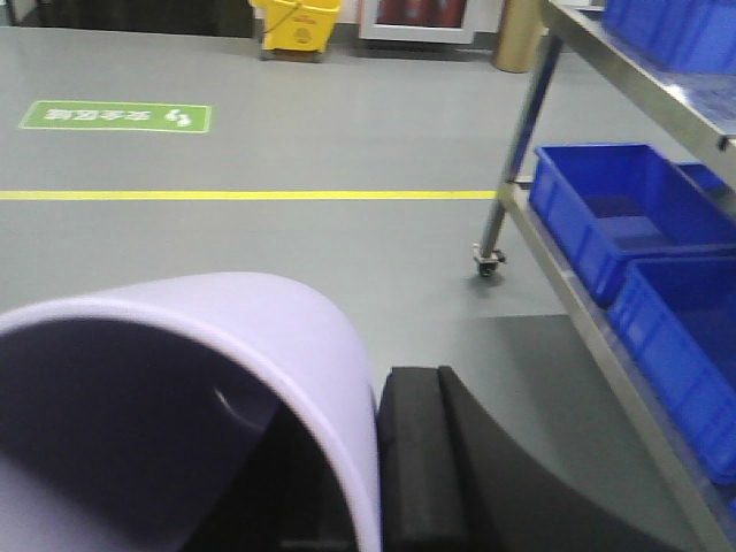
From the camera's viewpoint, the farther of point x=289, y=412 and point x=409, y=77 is point x=409, y=77.
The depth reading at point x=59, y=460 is eleven centimetres.
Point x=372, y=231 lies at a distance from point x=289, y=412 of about one hundred ninety-eight centimetres.
